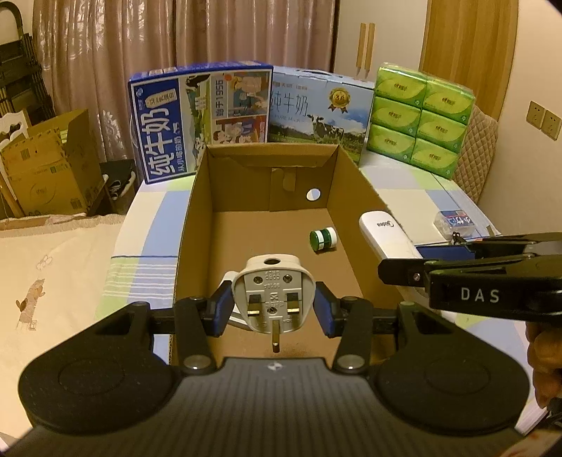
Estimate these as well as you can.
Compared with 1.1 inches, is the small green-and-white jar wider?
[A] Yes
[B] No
A
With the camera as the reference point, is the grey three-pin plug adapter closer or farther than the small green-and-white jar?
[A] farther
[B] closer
B
